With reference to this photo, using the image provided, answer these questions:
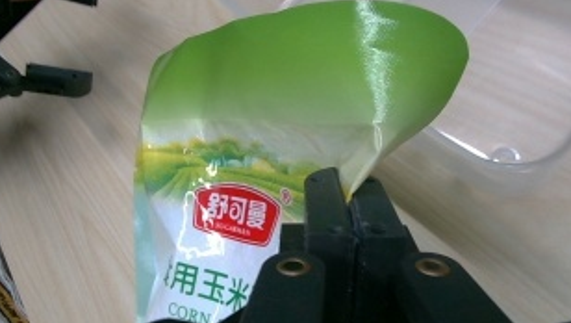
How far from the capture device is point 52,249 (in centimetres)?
29.1

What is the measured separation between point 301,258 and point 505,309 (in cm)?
13.9

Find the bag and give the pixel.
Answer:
(282,177)

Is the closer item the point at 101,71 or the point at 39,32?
the point at 101,71

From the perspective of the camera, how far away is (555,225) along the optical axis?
0.173m

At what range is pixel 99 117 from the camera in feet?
1.118

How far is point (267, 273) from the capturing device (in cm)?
6.9

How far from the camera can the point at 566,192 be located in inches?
6.96

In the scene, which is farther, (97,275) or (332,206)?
(97,275)

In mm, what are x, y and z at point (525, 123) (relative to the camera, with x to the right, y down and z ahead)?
(121, -19, 197)

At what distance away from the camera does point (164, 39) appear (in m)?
0.355

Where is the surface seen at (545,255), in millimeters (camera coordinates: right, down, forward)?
(114, 41, 169)

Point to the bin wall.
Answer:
[505,67]

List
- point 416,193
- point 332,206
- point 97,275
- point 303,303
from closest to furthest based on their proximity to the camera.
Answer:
point 303,303 < point 332,206 < point 416,193 < point 97,275

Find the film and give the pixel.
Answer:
(291, 91)

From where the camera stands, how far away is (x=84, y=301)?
0.851ft

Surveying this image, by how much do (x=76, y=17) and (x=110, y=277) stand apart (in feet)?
0.988

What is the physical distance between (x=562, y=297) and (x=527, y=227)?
1.27 inches

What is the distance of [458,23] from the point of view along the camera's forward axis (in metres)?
0.238

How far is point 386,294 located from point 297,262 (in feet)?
0.062
